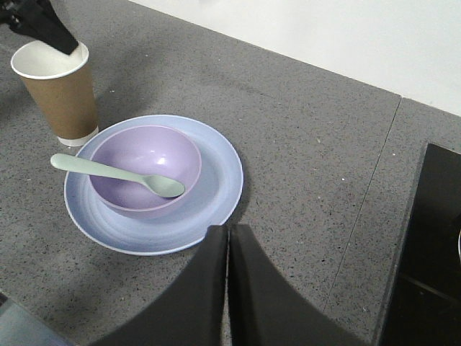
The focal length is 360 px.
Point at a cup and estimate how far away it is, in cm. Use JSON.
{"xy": [56, 77], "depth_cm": 41.8}
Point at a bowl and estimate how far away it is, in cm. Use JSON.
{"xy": [148, 149], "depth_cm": 47.8}
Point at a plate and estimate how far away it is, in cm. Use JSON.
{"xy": [213, 198], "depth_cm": 45.9}
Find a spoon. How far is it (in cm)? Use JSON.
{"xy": [163, 187], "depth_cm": 44.8}
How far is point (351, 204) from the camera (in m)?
0.473
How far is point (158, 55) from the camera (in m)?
0.678
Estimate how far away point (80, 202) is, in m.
0.432
